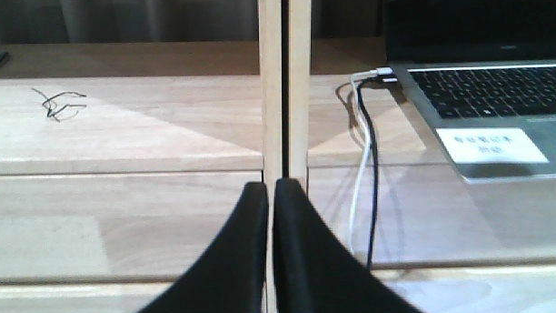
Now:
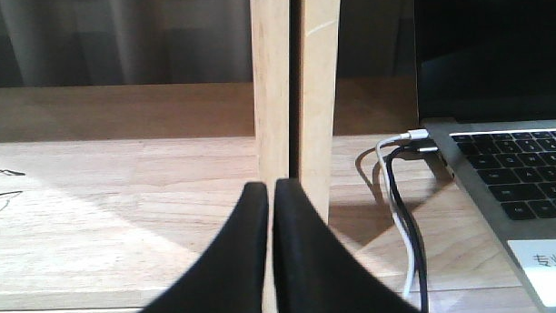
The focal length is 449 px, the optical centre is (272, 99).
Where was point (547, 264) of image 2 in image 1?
[462, 141]
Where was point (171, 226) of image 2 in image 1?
[198, 124]
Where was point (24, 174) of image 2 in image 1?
[86, 95]
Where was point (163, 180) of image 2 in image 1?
[191, 100]
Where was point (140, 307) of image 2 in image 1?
[179, 170]
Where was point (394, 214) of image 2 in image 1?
[360, 119]
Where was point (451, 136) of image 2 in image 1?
[408, 72]
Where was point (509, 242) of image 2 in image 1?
[437, 130]
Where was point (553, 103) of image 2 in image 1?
[492, 50]
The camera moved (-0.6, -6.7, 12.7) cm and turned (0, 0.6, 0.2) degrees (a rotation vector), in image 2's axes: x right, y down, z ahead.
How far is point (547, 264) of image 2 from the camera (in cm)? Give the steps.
In image 1: (462, 141)
Lens distortion: small
Without the rotation = (462, 141) rotated by (0, -0.6, -0.2) degrees = (457, 140)
Disparity in y = 140 - 264 = -124 px
Pixels from centre = 140 - 99 = 41 px
Depth = (focal length * move down - pixels from centre * move ahead) / disparity = (449 * (-6.7) - 41 * 12.7) / (-124) = (-3008.3 - 520.7) / (-124) = -3529 / (-124) = 28.5 cm
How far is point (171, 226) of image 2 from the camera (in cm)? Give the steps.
In image 1: (198, 124)
Lens distortion: small
Without the rotation = (198, 124) rotated by (0, -0.6, -0.2) degrees = (193, 124)
Disparity in y = 124 - 226 = -102 px
Pixels from centre = 124 - 99 = 25 px
Depth = (focal length * move down - pixels from centre * move ahead) / disparity = (449 * (-6.7) - 25 * 12.7) / (-102) = (-3008.3 - 317.5) / (-102) = -3325.8 / (-102) = 32.6 cm
